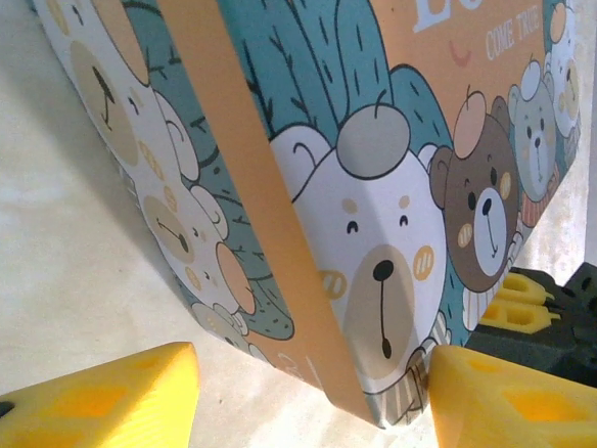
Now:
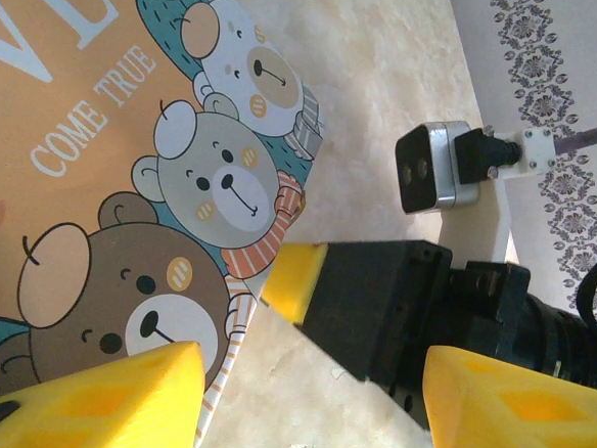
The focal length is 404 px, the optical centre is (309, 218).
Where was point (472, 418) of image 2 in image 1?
on the gripper
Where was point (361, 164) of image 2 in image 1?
hidden
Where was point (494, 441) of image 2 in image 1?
on the gripper
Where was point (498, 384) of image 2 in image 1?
on the gripper
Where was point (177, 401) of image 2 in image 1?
on the gripper
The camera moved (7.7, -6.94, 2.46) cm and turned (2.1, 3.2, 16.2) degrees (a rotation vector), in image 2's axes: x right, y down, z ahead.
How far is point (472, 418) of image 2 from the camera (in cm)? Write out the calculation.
In image 1: it moves with the camera, so can't triangulate
Depth by eye ≈ 6.8 cm
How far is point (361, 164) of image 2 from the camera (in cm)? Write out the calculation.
In image 1: hidden, so can't triangulate
Depth by eye ≈ 31.9 cm
